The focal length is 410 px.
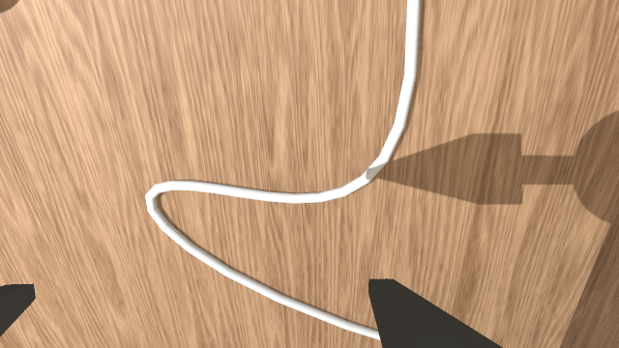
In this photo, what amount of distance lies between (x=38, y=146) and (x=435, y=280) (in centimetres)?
30.0

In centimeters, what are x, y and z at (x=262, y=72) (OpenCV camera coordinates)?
(-2.8, -6.0, 24.4)

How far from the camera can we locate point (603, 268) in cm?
153.1

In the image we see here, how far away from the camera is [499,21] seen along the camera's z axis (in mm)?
227

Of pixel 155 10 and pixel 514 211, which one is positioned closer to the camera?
pixel 155 10

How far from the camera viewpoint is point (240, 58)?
240 mm

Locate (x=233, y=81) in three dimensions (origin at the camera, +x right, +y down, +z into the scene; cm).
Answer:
(-4.6, -5.5, 24.7)

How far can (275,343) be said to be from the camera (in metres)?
0.364

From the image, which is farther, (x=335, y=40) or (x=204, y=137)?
(x=204, y=137)

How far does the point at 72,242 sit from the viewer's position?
0.312m

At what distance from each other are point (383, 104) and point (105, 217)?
0.699ft

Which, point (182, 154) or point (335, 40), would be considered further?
point (182, 154)

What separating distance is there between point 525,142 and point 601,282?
5.520 ft

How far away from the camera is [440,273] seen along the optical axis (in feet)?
1.044

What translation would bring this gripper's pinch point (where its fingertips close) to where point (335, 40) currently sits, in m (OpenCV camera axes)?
(0.044, -0.108, 0.119)

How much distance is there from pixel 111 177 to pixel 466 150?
238 millimetres

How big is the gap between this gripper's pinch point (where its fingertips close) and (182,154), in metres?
0.173

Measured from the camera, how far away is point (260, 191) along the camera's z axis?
0.920 feet

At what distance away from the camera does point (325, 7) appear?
0.225 metres

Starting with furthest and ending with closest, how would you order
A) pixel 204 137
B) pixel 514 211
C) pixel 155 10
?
pixel 514 211
pixel 204 137
pixel 155 10

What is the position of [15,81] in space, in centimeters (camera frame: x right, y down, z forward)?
(-17.9, -5.6, 25.1)

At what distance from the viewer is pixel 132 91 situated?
25.2 cm

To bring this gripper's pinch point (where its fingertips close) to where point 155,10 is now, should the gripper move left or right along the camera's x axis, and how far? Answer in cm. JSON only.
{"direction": "left", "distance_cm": 5.6}

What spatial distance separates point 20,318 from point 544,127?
43.6cm

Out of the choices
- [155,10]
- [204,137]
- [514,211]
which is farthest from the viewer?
[514,211]

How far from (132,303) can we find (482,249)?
0.282 m
